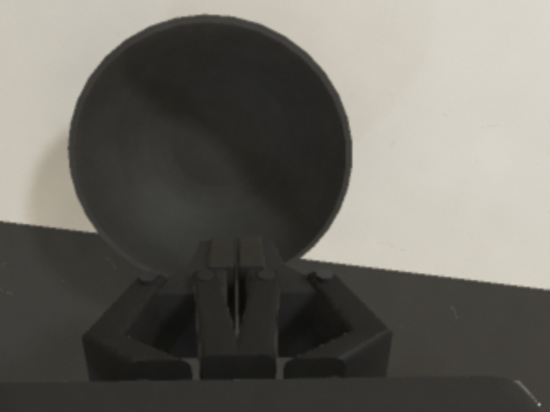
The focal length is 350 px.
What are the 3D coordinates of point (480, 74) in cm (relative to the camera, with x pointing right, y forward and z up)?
(11.7, 21.4, 7.7)

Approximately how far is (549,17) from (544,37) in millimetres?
10

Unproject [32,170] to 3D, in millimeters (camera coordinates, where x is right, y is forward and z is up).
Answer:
(-151, 203, 22)

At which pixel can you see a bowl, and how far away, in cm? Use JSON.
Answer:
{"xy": [208, 142], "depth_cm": 20.6}

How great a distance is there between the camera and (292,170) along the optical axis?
209 millimetres

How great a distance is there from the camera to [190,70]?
0.180m

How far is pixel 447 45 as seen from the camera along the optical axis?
0.670 feet

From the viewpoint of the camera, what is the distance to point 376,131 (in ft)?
0.721

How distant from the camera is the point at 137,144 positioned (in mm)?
193

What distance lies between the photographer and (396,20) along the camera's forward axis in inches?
7.69

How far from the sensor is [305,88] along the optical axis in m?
0.175

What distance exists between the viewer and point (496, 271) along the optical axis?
0.272 meters

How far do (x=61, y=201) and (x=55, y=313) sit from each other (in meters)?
0.090
